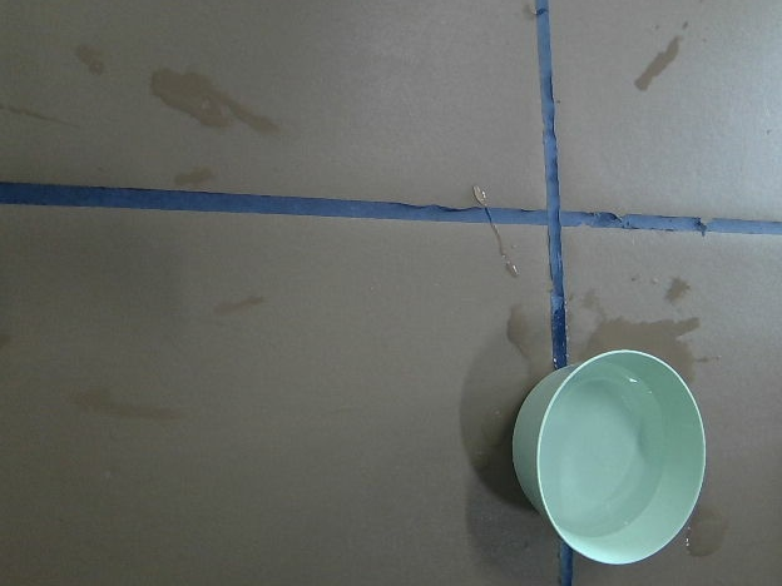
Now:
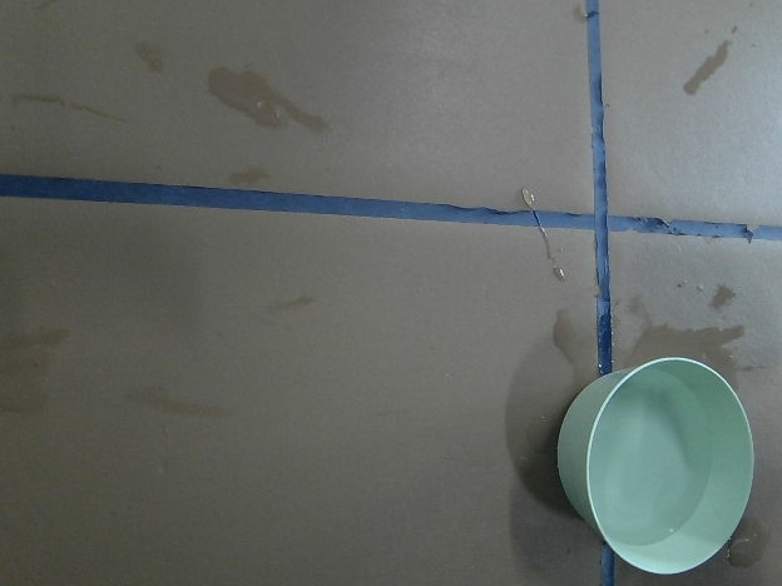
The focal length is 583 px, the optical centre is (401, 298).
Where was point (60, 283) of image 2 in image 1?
[1, 288]
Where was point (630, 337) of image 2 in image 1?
[585, 331]
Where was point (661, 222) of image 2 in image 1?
[613, 216]
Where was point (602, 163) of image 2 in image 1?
[553, 159]
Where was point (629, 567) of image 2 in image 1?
[585, 559]
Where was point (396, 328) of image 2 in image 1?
[348, 327]
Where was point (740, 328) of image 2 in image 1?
[694, 320]
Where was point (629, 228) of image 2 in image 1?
[582, 223]
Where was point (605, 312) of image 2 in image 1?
[559, 307]
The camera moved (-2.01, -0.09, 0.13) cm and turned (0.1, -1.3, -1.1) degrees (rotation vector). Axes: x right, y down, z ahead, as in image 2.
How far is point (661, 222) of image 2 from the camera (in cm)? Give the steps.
Match in image 1: (613, 216)
Lens distortion: small
Without the rotation = (613, 216) rotated by (-0.1, 1.3, 1.1) degrees = (630, 221)
Disparity in x = 630 - 661 = -31 px
Pixels from centre = 630 - 401 = 229 px
Depth = (focal length * move right - pixels from centre * move ahead) / disparity = (583 * (-2.01) - 229 * 0.13) / (-31) = (-1171.83 - 29.77) / (-31) = -1201.6 / (-31) = 38.8 cm
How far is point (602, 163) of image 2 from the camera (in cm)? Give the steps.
Match in image 1: (553, 159)
Lens distortion: small
Without the rotation = (553, 159) rotated by (-0.1, 1.3, 1.1) degrees = (570, 162)
Disparity in x = 570 - 602 = -32 px
Pixels from centre = 570 - 401 = 169 px
Depth = (focal length * move right - pixels from centre * move ahead) / disparity = (583 * (-2.01) - 169 * 0.13) / (-32) = (-1171.83 - 21.97) / (-32) = -1193.8 / (-32) = 37.3 cm
